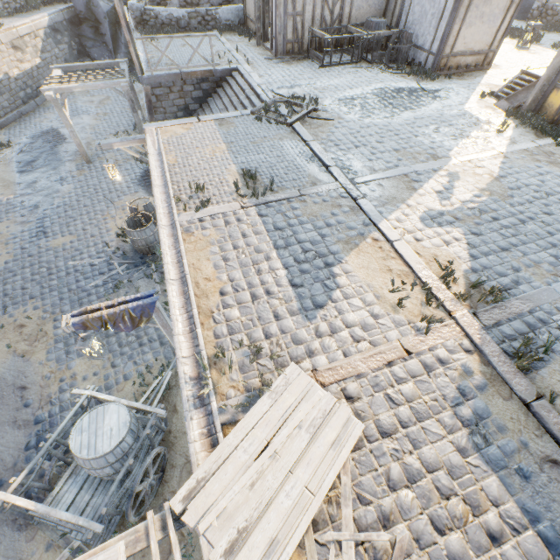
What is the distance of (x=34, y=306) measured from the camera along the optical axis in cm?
842

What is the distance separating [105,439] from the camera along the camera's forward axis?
4.70 metres

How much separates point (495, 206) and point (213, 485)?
7571 mm

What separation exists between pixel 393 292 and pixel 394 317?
1.55 feet

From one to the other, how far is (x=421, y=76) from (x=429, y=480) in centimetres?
1395

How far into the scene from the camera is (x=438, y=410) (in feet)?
12.1

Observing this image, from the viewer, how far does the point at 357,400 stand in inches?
148

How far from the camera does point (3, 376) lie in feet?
23.4

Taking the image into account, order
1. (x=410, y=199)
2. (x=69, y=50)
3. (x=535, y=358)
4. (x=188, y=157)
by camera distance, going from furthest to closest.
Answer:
(x=69, y=50)
(x=188, y=157)
(x=410, y=199)
(x=535, y=358)

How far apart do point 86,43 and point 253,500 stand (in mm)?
28760

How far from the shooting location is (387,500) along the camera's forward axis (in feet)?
10.2

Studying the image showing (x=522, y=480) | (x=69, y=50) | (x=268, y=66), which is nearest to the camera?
(x=522, y=480)

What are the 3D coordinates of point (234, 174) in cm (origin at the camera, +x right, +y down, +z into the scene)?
(-114, -266, 707)

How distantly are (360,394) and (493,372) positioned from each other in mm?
1974

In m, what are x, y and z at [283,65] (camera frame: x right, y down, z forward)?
(0.13, -9.42, 12.28)

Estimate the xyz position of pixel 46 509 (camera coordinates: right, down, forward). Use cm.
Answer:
(-339, 334, 407)

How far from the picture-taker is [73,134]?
1220cm

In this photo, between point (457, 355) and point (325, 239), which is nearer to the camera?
point (457, 355)

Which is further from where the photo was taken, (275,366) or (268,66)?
(268,66)

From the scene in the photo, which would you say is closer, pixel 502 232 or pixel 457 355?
pixel 457 355

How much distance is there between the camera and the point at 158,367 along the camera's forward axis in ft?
24.0

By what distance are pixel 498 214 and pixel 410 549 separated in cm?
637

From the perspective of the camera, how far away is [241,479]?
3.03 meters
